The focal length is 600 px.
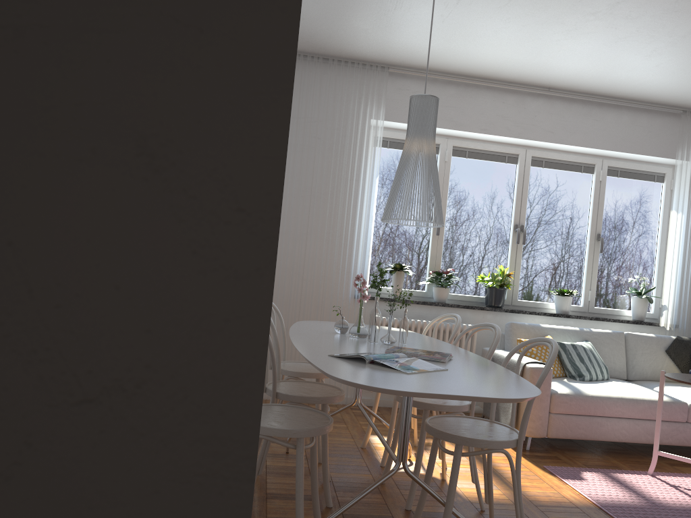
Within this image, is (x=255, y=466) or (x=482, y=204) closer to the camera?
(x=255, y=466)

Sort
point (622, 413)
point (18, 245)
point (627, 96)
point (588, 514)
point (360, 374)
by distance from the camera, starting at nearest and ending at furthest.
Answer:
point (18, 245) < point (360, 374) < point (588, 514) < point (622, 413) < point (627, 96)

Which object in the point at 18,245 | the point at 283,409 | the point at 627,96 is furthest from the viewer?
the point at 627,96

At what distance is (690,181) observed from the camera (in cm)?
545

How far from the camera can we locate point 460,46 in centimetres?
454

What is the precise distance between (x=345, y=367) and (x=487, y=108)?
377cm

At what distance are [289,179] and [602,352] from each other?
2.98 m

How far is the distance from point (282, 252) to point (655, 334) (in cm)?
329

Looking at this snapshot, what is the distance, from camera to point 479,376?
227cm

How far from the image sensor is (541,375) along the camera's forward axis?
238 cm

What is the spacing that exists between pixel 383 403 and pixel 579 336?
1.74 meters

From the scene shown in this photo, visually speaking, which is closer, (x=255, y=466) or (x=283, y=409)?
(x=255, y=466)

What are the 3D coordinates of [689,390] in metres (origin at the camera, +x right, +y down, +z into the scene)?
(2.66, 0.94, 4.63)

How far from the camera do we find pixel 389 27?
14.2 ft

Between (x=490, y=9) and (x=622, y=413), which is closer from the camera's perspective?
(x=490, y=9)

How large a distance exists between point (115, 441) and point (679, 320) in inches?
237

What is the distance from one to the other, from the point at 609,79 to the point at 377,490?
381 centimetres

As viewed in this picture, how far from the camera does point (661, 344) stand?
510 cm

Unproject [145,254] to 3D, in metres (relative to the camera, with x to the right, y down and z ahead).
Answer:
(-0.11, -0.01, 0.32)

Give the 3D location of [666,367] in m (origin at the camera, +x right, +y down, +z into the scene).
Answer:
(2.71, 0.83, 5.05)

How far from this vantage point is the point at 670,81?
484cm

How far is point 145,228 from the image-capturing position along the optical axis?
0.32 meters

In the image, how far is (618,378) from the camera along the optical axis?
501cm
